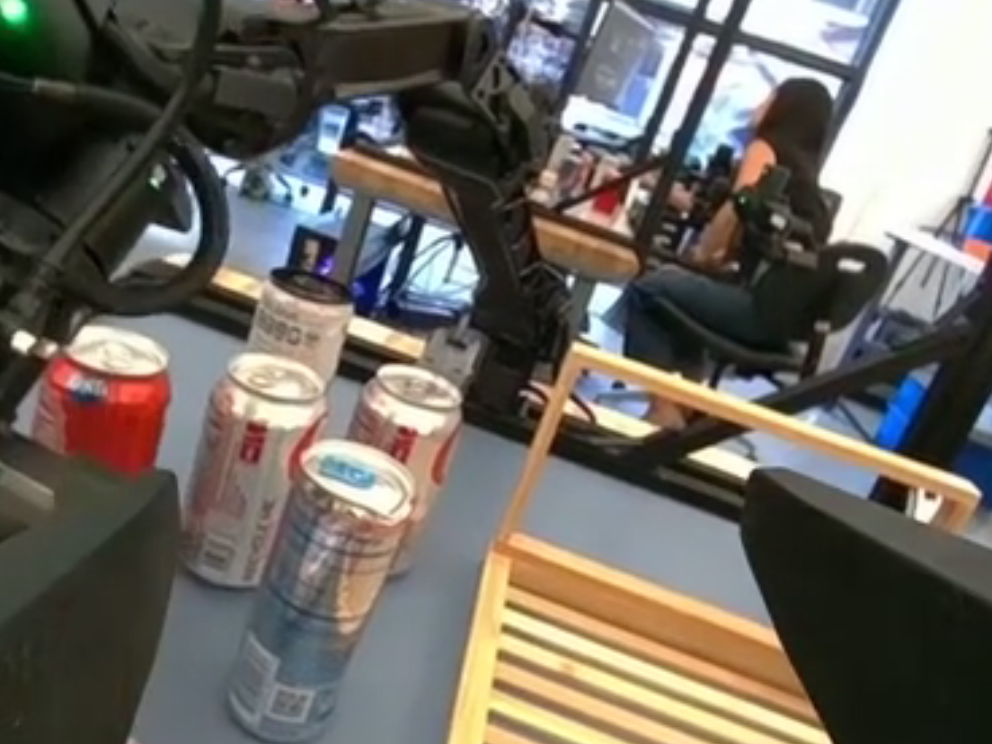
**Is the blue-topped can @ [351, 497] thinner than 3 centimetres across?**
No

**Looking through the camera, how would the blue-topped can @ [351, 497] have to move, left/right, up/down and forward/back, to end up at the silver cola can @ [268, 400]? (Unit: cm) Use signs: + is right and up and forward.**
-4.7, +3.5, +9.5

